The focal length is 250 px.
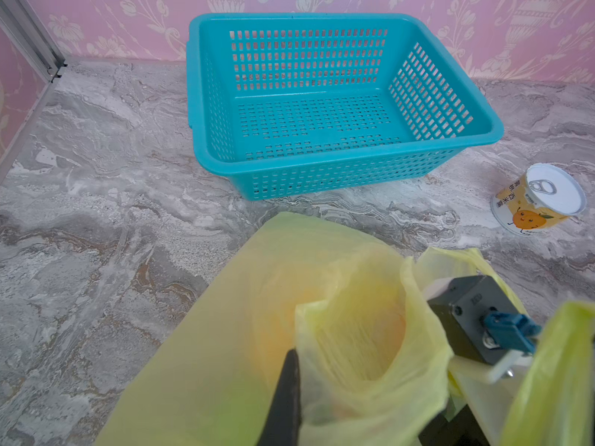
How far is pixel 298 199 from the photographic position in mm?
345

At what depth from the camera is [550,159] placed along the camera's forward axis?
0.427 metres

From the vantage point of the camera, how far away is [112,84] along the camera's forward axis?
0.413 m

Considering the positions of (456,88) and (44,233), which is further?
(456,88)

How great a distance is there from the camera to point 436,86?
1.188 ft

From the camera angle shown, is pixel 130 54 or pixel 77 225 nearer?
pixel 77 225

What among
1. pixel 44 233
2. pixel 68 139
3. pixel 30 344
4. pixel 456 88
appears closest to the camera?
pixel 30 344

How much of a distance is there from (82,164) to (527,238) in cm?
62.3

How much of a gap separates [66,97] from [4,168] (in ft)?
0.435

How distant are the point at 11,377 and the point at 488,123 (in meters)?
0.551

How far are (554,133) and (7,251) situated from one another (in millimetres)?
847

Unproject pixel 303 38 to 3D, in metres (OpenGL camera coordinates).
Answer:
(0.010, 0.263, -0.377)

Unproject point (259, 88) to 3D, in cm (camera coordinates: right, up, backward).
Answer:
(-6.4, 21.0, -41.6)

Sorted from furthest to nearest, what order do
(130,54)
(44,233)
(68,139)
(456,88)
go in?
(130,54)
(68,139)
(456,88)
(44,233)

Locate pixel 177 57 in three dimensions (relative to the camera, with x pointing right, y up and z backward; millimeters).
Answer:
(-228, 295, -476)

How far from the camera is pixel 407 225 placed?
0.342 metres

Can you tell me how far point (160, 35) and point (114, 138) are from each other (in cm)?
21.5

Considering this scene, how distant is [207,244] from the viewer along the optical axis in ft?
1.004

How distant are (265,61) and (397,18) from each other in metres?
0.218

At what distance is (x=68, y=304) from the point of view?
0.264 metres

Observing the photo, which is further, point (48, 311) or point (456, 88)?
point (456, 88)

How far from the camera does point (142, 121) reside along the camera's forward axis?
15.13 inches

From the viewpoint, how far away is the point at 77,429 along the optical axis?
22.2cm
